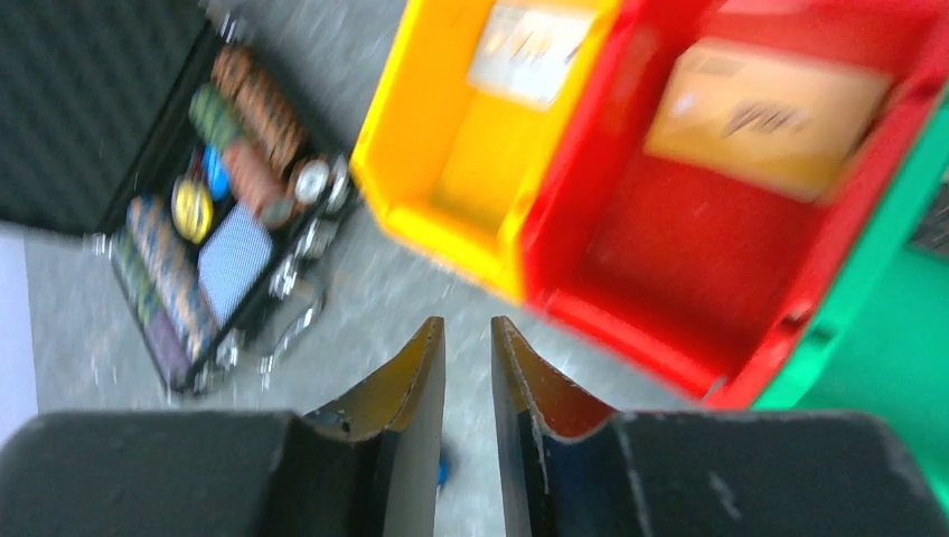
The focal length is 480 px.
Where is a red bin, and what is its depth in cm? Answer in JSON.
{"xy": [683, 262], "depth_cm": 26.6}
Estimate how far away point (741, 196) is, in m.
0.25
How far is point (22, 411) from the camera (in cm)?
73.2
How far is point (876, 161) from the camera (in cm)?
16.5
